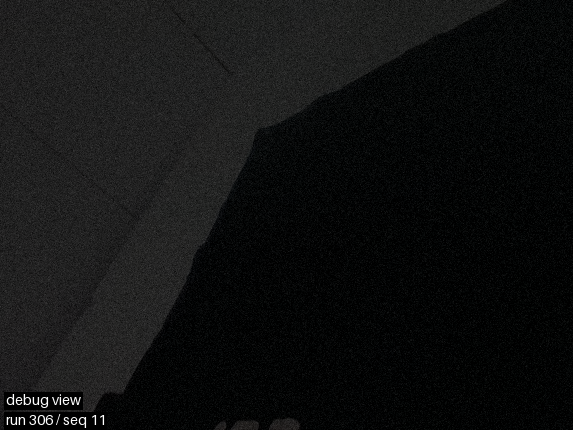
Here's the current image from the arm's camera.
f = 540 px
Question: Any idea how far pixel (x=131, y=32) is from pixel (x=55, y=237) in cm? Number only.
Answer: 39.0

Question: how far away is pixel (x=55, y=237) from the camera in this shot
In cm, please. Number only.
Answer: 87.4

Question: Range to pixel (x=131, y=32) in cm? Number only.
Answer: 98.2

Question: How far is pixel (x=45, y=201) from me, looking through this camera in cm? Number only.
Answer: 87.3

